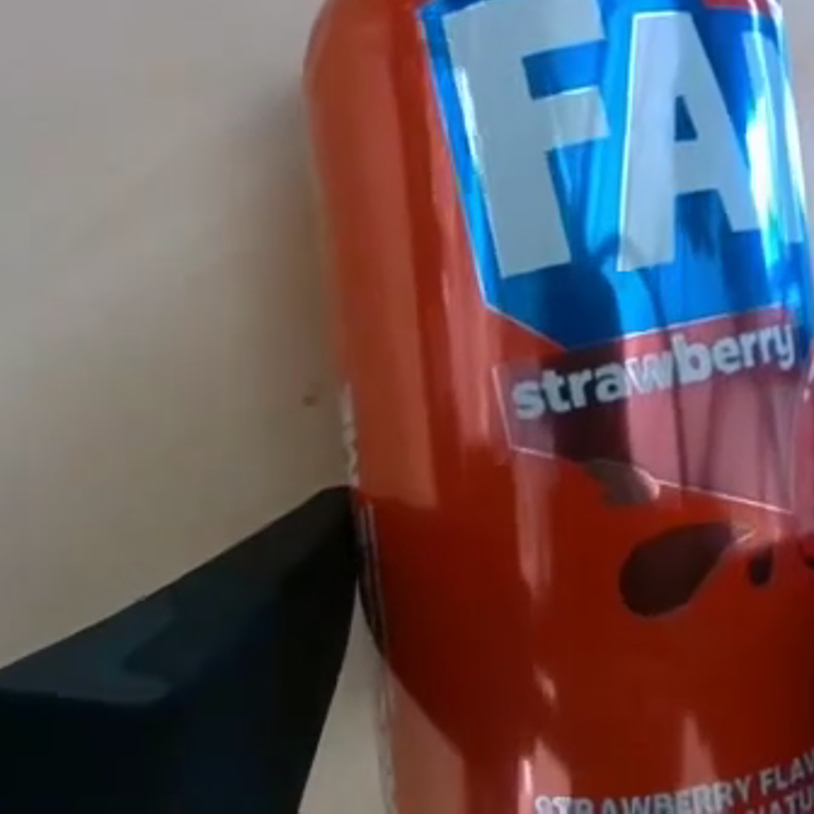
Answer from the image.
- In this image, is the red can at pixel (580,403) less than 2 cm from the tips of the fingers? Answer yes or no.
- no
